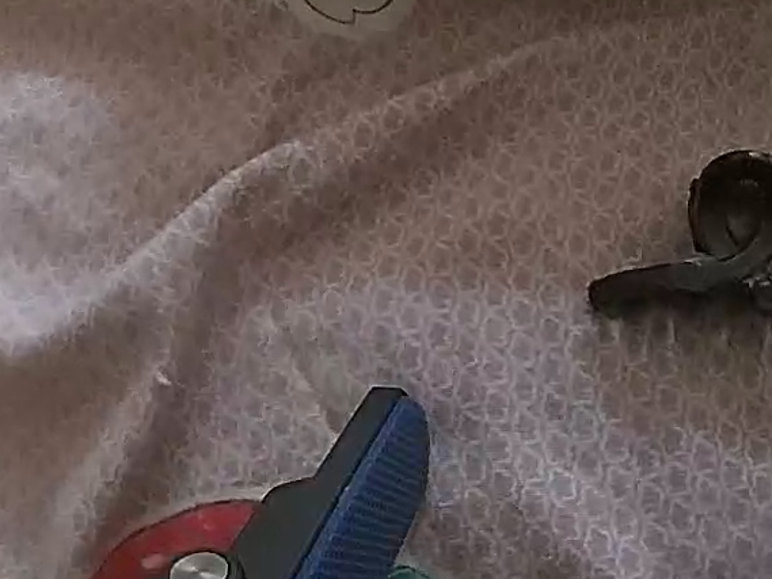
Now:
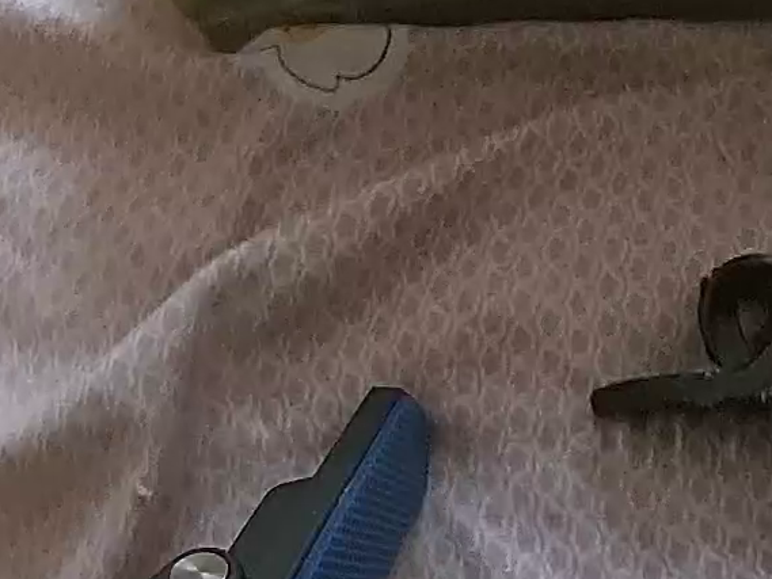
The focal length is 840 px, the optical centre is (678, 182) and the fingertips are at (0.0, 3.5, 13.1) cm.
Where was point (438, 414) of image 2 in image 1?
[443, 310]
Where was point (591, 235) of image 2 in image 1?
[588, 149]
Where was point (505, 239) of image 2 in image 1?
[508, 152]
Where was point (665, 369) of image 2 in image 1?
[657, 262]
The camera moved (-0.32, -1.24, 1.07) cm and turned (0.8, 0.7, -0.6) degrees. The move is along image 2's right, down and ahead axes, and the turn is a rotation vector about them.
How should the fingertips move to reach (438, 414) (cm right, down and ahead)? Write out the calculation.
In image 1: (443, 310)
Lens distortion: too large to triangulate
Estimated depth: about 11.5 cm
Right of the camera: about -3.5 cm
Down from the camera: about 3.4 cm
From the fingertips = (right, down, depth) - fingertips = (-3.5, 3.4, 11.5) - (0.0, 3.5, 13.1) = (-3.5, -0.1, -1.6) cm
Between the fingers? maybe
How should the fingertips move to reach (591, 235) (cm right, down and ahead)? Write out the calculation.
In image 1: (588, 149)
Lens distortion: small
With the camera's turn undone = (588, 149) rotated by (-0.8, -0.7, 0.6) degrees = (578, 160)
Parallax in y = 160 - 235 = -75 px
Pixels from centre = 160 - 182 = -22 px
Depth = (focal length * move down - pixels from centre * move ahead) / parallax = (840 * (-1.24) - (-22) * 1.07) / (-75) = (-1041.6 - (-23.54)) / (-75) = -1018.06 / (-75) = 13.6 cm
Right of the camera = (x - centre x) * depth / focal length = (591 - 678) * 13.6 / 840 = -1.4 cm
Down from the camera = (y - centre y) * depth / focal length = (235 - 182) * 13.6 / 840 = 0.9 cm
From the fingertips = (right, down, depth) - fingertips = (-1.4, 0.9, 13.6) - (0.0, 3.5, 13.1) = (-1.4, -2.6, 0.5) cm
Between the fingers? no
